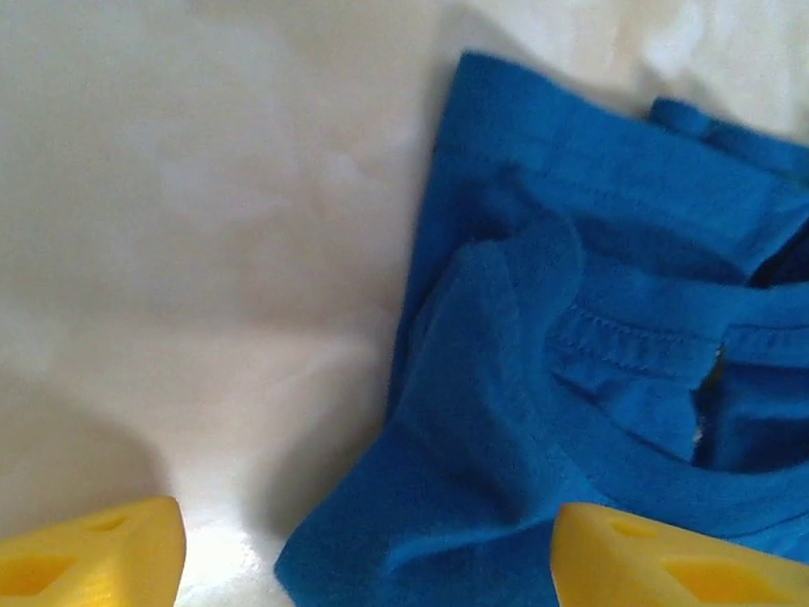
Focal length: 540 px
**For alignment with the blue cloth at x=600, y=258, is a left correction of the hand required? Reply YES or NO.**
NO

**how far is the blue cloth at x=600, y=258 in front of gripper along the direction its pointing
In inches, please.**
1.9 in

